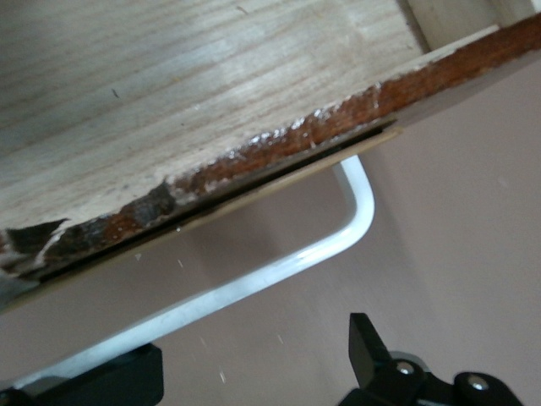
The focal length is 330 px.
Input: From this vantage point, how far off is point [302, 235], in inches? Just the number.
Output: 10.9
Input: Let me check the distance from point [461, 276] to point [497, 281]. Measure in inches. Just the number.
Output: 1.3
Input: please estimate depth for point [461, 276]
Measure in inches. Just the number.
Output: 11.1
